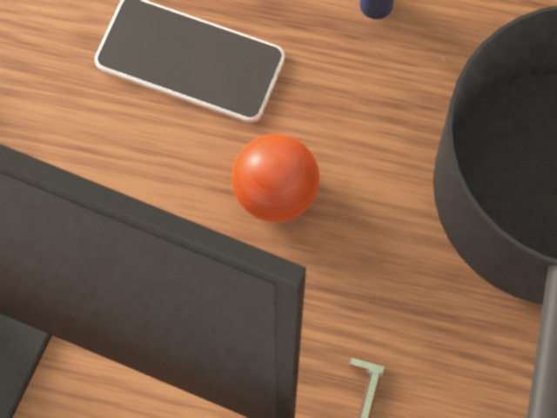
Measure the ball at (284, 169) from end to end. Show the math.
Actual size ≈ 6.6 cm
Edges: (244, 209), (307, 147)
Apparent size = sqrt((307 - 244)^2 + (209 - 147)^2) = 88 px
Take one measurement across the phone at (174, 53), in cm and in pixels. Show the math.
Actual size ≈ 14.2 cm
Edges: (108, 30), (272, 88)
Apparent size = sqrt((272 - 108)^2 + (88 - 30)^2) = 174 px
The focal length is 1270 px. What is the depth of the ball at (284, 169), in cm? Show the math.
Distance = focal length * actual size / apparent size = 1270 * 6.6 / 88 = 95.2 cm
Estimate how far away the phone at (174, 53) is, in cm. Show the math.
Distance = focal length * actual size / apparent size = 1270 * 14.2 / 174 = 103.6 cm
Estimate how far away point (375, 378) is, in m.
0.942
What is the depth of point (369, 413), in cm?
93.5
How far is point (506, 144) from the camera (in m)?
1.004
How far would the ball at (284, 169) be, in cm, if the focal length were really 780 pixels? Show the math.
Distance = focal length * actual size / apparent size = 780 * 6.6 / 88 = 58.5 cm
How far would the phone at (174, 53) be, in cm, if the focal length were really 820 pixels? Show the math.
Distance = focal length * actual size / apparent size = 820 * 14.2 / 174 = 66.9 cm
